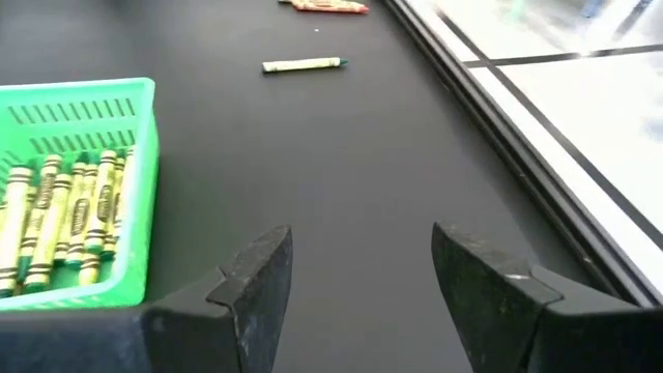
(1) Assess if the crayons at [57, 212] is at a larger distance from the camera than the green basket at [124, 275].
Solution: yes
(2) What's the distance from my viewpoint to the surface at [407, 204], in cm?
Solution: 25.3 cm
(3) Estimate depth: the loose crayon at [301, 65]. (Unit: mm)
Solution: 348 mm
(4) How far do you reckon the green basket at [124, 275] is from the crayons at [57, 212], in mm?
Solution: 99 mm
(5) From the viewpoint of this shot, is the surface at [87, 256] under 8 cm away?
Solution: no
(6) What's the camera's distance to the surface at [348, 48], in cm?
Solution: 38.4 cm
